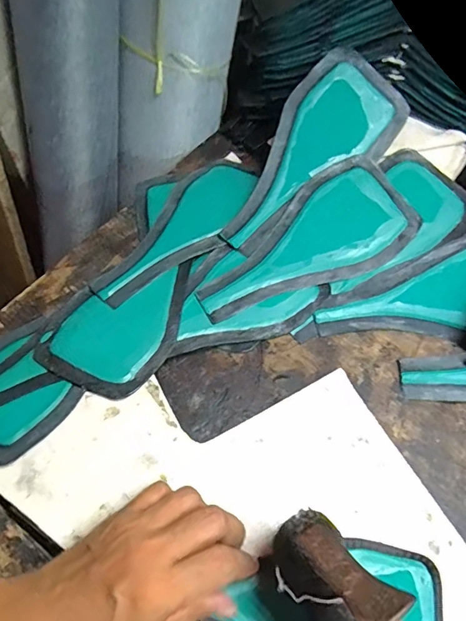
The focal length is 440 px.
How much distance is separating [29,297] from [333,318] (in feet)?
0.905

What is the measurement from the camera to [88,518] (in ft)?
0.970

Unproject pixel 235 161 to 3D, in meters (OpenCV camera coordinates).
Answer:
(0.003, -0.170, 0.506)

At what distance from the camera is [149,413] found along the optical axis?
334mm

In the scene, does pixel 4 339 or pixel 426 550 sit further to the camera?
pixel 4 339

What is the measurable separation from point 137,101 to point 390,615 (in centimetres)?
48.5

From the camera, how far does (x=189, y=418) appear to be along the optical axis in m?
0.358

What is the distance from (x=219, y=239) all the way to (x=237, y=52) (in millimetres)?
252

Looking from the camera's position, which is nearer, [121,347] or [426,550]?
[426,550]

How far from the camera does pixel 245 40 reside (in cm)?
51.2

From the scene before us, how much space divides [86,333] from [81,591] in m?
0.193

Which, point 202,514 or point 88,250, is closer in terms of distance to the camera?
point 202,514

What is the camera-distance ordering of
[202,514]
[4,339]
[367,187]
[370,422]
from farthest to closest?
[367,187] → [4,339] → [370,422] → [202,514]

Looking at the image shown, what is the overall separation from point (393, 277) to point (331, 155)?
0.135 meters

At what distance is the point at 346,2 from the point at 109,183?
12.43 inches

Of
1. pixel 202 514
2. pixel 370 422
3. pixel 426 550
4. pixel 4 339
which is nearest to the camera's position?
pixel 202 514

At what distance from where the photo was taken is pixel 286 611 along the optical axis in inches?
10.72

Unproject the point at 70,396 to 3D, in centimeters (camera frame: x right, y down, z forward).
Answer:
(-12.2, 6.5, 33.6)

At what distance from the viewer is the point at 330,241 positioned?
417 mm

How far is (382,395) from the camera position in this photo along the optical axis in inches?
14.76

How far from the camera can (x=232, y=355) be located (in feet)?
1.263

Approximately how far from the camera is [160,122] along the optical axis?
0.488 m

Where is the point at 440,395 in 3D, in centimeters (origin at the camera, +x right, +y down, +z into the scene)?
(17.3, 7.1, 37.1)
